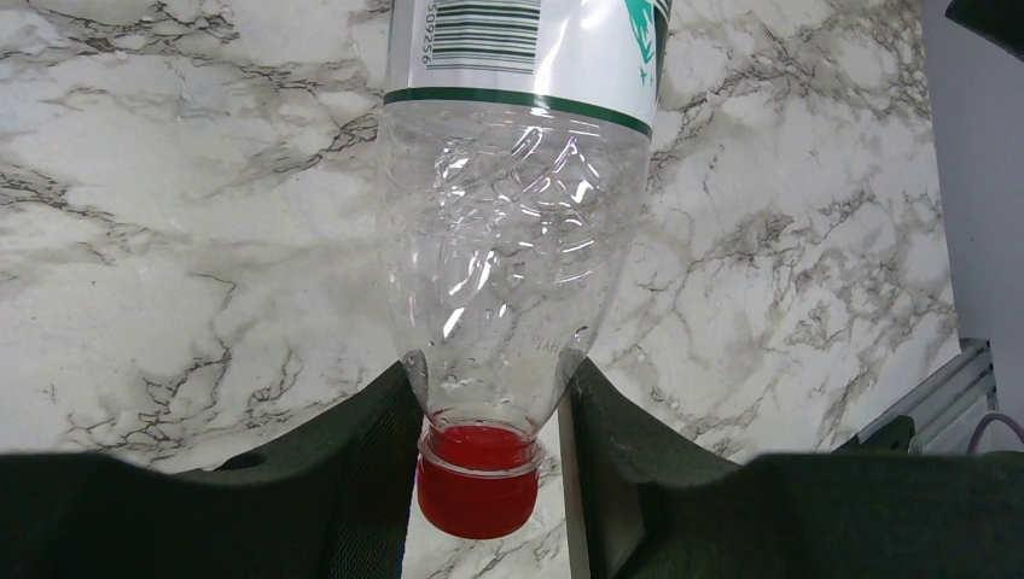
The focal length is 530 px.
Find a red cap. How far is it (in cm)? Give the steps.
Pixel: (478, 461)
Edges: (471, 538), (483, 426)
Size in the image = sqrt((483 - 471)**2 + (538 - 426)**2) = 113 px
Physical size ~ 2.5 cm
Distance from the camera = focal length * physical size / size in the image = 530 * 2.5 / 113 = 11.7 cm
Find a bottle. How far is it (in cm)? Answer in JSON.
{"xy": [513, 135], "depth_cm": 9.6}
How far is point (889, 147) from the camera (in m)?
0.515
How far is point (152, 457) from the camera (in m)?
0.198
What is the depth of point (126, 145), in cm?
19.5
